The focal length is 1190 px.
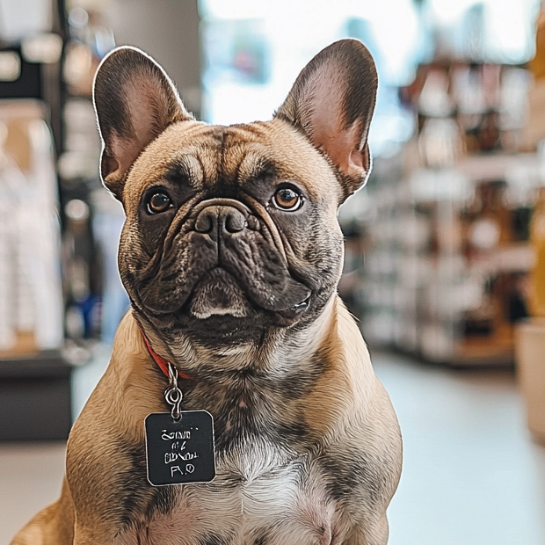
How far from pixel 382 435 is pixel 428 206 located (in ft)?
24.6

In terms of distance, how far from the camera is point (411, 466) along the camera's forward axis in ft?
13.7

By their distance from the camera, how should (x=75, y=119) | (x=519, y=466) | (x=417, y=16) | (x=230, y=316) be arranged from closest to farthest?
1. (x=230, y=316)
2. (x=519, y=466)
3. (x=75, y=119)
4. (x=417, y=16)

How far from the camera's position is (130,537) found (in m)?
1.48

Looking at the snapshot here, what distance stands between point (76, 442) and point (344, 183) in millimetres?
499

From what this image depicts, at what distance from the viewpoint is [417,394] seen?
22.0ft

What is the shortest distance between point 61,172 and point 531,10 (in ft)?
17.7

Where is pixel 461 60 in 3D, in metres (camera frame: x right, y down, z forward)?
(1.35, -1.52, 8.71)

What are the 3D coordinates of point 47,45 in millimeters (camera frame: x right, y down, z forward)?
(-941, -947, 4969)

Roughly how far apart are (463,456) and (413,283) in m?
5.25

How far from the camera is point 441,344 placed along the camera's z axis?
841 cm

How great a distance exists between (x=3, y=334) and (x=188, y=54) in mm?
8543

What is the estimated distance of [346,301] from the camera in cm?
1318

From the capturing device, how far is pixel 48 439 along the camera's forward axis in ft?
15.7

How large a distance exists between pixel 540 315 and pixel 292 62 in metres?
9.14

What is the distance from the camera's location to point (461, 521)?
10.5 ft

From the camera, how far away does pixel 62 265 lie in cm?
501

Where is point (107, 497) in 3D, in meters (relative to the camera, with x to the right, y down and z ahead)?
(-0.21, 0.28, 1.47)

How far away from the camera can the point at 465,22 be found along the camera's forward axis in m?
9.06

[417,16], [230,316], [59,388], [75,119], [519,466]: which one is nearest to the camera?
[230,316]

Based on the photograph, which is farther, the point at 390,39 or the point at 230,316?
the point at 390,39

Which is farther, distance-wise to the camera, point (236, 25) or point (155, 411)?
point (236, 25)

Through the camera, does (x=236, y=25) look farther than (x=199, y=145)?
Yes
